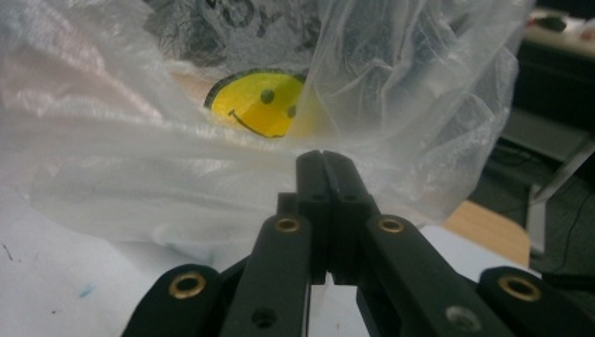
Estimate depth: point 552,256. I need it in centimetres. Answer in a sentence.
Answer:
Seen from the camera, point 552,256 lies at a depth of 118.4cm.
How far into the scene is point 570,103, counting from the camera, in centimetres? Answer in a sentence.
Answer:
From where the picture was taken, point 570,103 is about 123.5cm away.
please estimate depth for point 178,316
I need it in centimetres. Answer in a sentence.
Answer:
From the lens, point 178,316 is about 5.1cm away.
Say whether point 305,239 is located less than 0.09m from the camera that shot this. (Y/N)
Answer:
Y
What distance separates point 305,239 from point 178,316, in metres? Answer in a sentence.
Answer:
Point 305,239 and point 178,316 are 0.028m apart.
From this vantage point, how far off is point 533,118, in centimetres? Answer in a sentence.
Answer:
The camera sees point 533,118 at a depth of 132.5cm.
